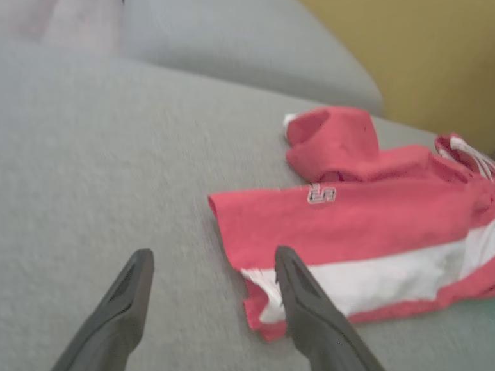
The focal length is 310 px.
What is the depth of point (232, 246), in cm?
20.3
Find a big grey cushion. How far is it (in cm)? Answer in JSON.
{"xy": [230, 32], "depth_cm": 59.0}
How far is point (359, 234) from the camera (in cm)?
22.8
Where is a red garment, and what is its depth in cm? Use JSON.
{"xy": [407, 234], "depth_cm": 23.4}
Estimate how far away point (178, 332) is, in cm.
17.2
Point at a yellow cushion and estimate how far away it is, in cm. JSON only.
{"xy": [470, 52], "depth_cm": 60.3}
